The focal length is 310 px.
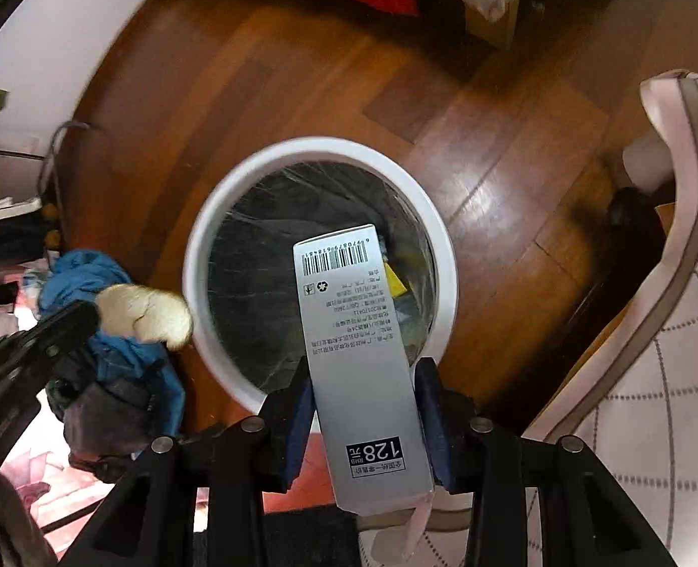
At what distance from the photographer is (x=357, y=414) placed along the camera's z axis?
0.341ft

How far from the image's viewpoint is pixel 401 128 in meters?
0.469

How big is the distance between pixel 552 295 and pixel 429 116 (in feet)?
1.159

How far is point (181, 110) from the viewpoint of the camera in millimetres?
633

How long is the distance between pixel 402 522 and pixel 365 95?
2.003ft

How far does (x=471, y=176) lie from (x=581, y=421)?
387 millimetres

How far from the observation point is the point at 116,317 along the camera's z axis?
0.497 feet

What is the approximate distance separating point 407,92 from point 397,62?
0.073 meters

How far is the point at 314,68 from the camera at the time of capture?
0.512 m

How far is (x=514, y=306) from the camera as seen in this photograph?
16.96 inches

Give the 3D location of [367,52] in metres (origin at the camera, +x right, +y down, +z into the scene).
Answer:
(0.029, -0.444, 0.476)

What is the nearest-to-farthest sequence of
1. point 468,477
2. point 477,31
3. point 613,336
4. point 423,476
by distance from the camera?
point 468,477 < point 423,476 < point 613,336 < point 477,31

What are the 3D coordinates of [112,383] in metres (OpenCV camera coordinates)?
(-0.463, 0.190, 0.450)

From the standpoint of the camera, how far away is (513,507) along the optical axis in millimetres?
45

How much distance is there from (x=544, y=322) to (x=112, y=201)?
1.160 meters

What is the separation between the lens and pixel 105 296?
15.2 centimetres

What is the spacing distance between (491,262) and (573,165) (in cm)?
22.5

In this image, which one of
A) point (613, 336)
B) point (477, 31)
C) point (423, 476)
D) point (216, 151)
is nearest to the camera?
point (423, 476)

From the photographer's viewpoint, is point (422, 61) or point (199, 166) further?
point (199, 166)

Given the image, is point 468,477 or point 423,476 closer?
point 468,477

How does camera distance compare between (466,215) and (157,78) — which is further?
(157,78)

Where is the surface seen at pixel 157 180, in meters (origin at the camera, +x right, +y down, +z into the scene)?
(-0.500, -0.265, 0.664)

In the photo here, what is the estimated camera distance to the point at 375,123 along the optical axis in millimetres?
482
